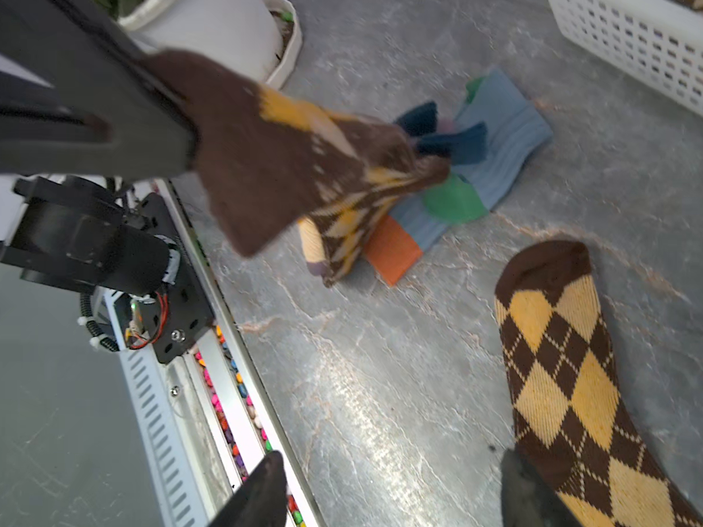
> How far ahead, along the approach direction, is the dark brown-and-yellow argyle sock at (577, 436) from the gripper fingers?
Around 0.115 metres to go.
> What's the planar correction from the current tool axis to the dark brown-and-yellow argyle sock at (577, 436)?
It's 0.121 metres to the right and 0.123 metres down in the gripper's frame.
